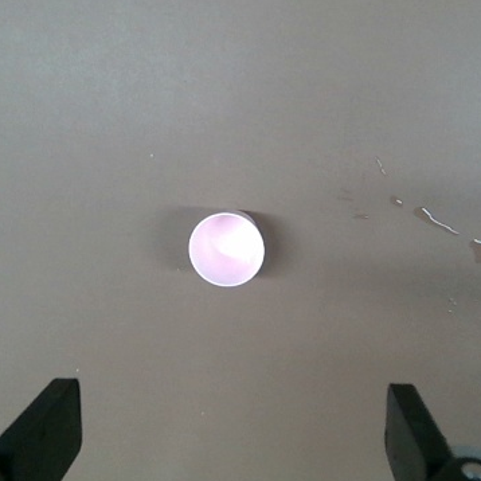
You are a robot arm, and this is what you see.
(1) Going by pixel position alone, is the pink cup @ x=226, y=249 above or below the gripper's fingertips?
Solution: above
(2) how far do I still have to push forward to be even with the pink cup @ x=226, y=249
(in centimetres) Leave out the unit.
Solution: 42.8
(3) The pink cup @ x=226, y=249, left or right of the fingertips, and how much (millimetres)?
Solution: 37 to the left
